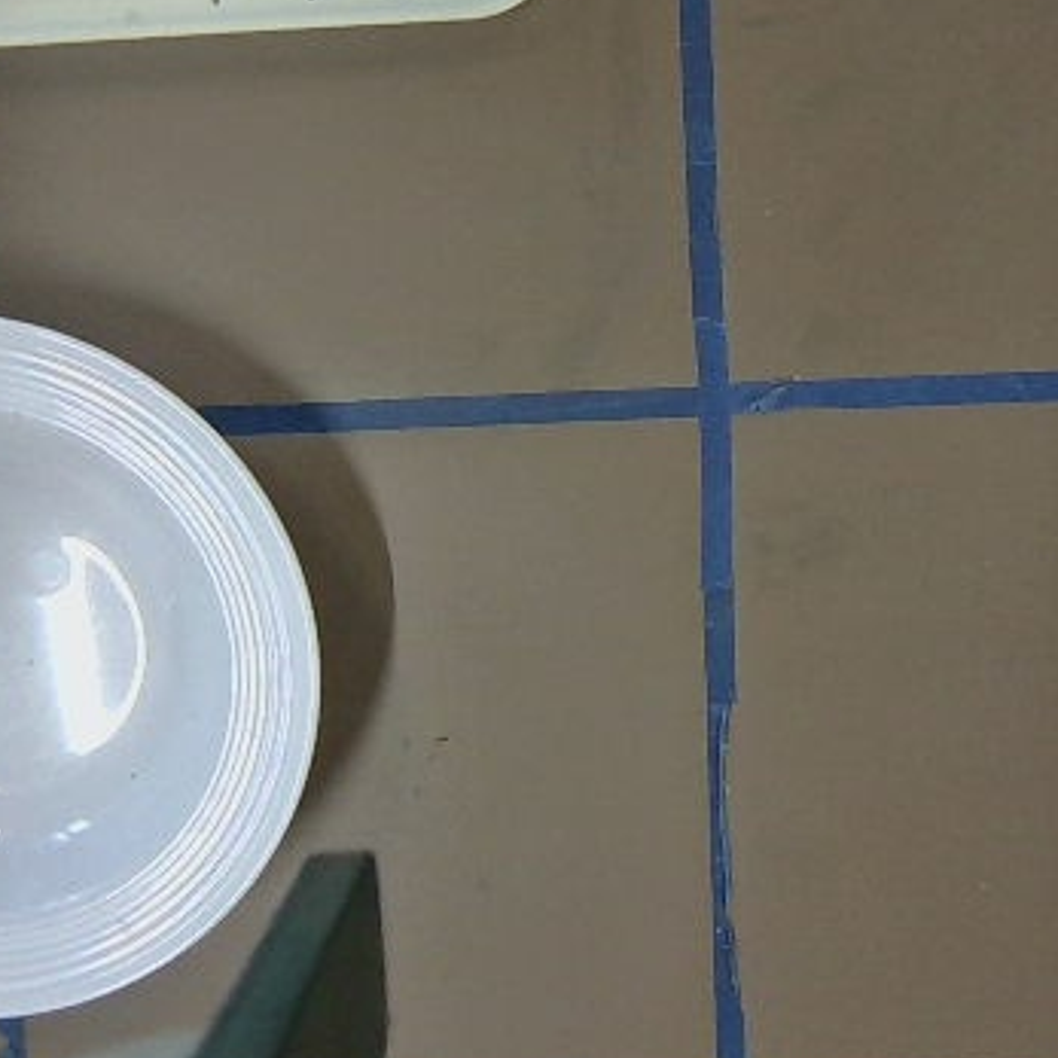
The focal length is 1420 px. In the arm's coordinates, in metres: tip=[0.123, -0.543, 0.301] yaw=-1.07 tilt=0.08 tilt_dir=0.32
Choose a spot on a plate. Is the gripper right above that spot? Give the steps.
Plate: at (16, 654)
Where the gripper would land: (726, 507)
Error right in the image ≈ -0.234 m
Error up in the image ≈ -0.044 m
Image right, in the arm's axes = (cos(yaw), sin(yaw)) = (cos(-1.07), sin(-1.07)) = (0.480, -0.877)
Image up, in the arm's axes = (-sin(yaw), cos(yaw)) = (0.877, 0.480)
Move = error right × image right + error up × image up = -0.234 × (0.480, -0.877) + (-0.044) × (0.877, 0.480) = (-0.151, 0.184) m
Goal = tip + move = (0.123, -0.543) + (-0.151, 0.184) = (-0.028, -0.359) m
Distance to move = √((-0.151)² + 0.184²) = 0.238 m
Lined up (within 0.02 m)? 0.238 ≥ 0.02, so no
